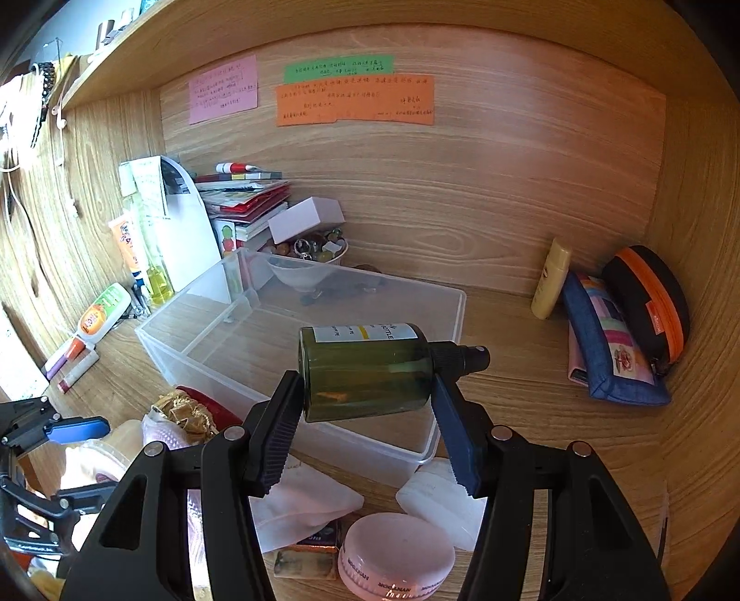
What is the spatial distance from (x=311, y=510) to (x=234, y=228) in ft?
0.99

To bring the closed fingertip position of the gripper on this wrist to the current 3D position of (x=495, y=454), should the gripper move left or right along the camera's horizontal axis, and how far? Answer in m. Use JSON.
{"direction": "right", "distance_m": 0.036}

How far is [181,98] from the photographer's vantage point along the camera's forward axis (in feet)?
1.00

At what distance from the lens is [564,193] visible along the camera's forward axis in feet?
0.87

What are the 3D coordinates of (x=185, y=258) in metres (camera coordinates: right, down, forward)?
(-0.248, -0.068, 0.333)

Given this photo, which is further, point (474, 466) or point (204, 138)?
point (204, 138)

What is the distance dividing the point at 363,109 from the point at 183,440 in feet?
1.19

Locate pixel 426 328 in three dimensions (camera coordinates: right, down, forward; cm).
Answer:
(6.0, 2.0, 27.4)

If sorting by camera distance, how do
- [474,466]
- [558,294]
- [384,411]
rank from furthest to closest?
[558,294] > [384,411] > [474,466]

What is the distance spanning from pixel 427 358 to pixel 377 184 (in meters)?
0.29

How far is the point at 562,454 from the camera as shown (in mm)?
65

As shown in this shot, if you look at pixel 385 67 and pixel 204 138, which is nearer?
pixel 385 67

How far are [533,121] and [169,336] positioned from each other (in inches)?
17.68

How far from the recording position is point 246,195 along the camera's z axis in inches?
11.41

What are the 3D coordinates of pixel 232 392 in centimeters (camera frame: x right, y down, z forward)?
(-8.5, 5.4, 16.4)

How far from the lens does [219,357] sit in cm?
27.6

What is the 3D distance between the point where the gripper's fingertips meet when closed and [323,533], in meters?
0.11

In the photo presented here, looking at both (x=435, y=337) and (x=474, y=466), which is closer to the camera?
(x=474, y=466)

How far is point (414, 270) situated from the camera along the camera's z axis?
39.0 cm

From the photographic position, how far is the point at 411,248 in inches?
14.76

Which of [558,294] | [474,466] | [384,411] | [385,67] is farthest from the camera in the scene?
[558,294]

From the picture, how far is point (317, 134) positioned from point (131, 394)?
1.261ft

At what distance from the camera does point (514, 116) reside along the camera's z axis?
23.6 centimetres

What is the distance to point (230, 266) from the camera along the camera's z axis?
0.30m

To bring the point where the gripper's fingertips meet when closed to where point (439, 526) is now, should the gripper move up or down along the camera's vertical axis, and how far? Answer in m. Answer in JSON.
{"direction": "down", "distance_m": 0.079}

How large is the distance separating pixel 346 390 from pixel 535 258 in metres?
0.34

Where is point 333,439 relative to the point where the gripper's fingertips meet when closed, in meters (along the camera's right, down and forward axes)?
(-0.019, 0.036, 0.016)
